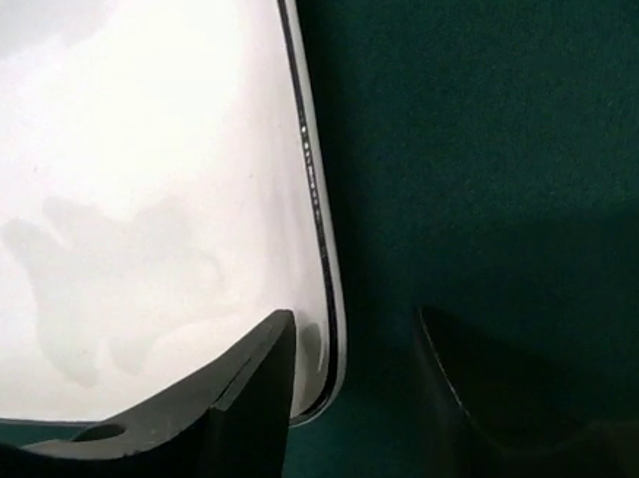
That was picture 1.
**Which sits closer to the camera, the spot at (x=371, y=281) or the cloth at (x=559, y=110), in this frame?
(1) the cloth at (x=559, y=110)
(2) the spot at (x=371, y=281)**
1

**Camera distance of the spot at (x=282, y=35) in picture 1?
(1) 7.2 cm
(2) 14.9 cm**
2

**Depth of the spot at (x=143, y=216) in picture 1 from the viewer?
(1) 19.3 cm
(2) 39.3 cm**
1

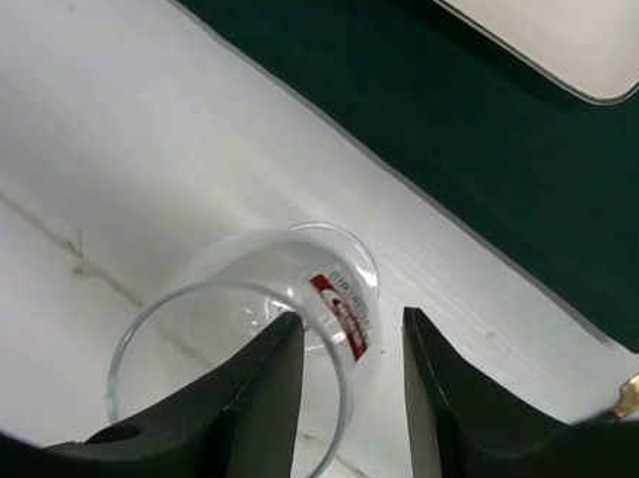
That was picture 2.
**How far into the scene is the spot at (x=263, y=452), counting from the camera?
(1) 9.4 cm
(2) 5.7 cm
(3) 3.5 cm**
1

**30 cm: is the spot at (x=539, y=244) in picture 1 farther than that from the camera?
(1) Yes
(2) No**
2

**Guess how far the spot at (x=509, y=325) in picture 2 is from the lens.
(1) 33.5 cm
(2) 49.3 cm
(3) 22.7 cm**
1

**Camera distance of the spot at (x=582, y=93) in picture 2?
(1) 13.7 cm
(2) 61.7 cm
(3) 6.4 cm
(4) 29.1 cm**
4

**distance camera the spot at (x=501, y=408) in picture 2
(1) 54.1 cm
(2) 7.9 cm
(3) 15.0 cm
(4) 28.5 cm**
2

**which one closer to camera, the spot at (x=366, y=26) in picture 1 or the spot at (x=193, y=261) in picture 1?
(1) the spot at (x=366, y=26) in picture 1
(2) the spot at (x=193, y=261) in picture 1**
1

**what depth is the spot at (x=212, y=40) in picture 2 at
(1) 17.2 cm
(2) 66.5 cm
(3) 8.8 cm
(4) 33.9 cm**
4

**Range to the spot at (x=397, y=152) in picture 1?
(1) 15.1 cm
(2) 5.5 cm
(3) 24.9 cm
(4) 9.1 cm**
1

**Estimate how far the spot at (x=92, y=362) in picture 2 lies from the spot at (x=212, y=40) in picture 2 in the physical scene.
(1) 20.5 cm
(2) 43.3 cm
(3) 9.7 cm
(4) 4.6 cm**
1

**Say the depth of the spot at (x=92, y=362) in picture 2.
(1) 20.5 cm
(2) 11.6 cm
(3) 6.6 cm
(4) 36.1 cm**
4

